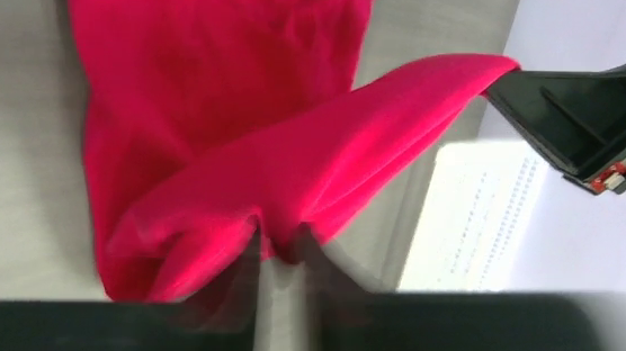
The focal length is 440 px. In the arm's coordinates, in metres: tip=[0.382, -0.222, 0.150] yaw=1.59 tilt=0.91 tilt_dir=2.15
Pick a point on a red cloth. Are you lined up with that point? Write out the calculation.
Red cloth: pixel (218, 30)
Spot straight below the gripper: (97, 129)
Offset right in the image ≈ 0.083 m
Offset up in the image ≈ 0.041 m
Image right, in the arm's axes = (cos(yaw), sin(yaw)) = (cos(1.59), sin(1.59)) = (-0.019, 1.000)
Image up, in the arm's axes = (-sin(yaw), cos(yaw)) = (-1.000, -0.019)
Move = offset right * image right + offset up * image up = 0.083 * (-0.019, 1.000) + 0.041 * (-1.000, -0.019) = (-0.043, 0.082) m
New position = tip + move = (0.382, -0.222) + (-0.043, 0.082) = (0.339, -0.140) m
Distance to move = sqrt((-0.043)^2 + 0.082^2) = 0.093 m
Lined up (within 0.02 m)? 0.093 >= 0.02, so no
